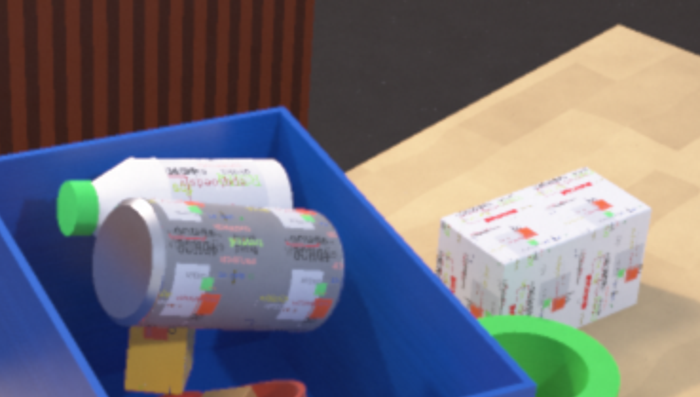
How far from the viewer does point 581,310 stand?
126.9 centimetres

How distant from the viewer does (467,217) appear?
1.242 m

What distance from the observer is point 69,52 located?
168.2 cm

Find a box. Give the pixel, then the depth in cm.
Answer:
(547, 251), 121.7 cm

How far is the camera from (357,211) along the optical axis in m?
1.077

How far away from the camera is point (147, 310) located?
0.964 metres

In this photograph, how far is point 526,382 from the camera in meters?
0.933

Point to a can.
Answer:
[217,266]

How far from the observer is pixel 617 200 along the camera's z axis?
1271 mm

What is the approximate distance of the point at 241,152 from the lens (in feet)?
3.796
